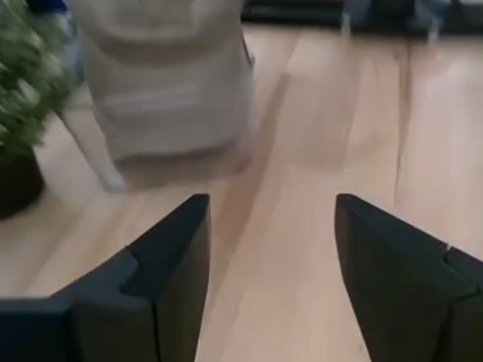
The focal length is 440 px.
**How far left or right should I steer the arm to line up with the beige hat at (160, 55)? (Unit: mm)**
Left by 75 mm

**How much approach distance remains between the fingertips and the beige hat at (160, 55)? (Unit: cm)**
27 cm

